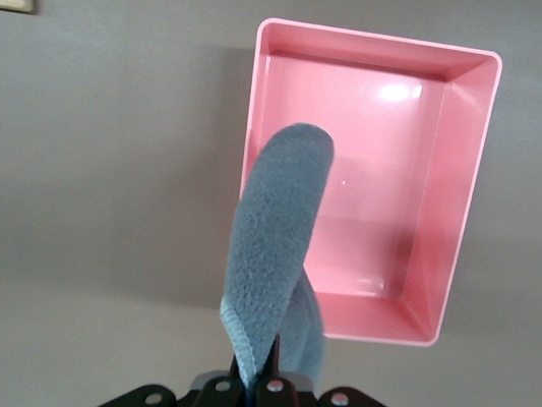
Give the pixel coordinates of the grey cloth.
Answer:
(277, 232)
Please report the distance between the lens and point (416, 264). Answer in centimeters.
Answer:
50.6
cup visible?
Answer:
no
i need the depth for the bin seen at (468, 181)
Answer in centimeters.
Answer:
40.7
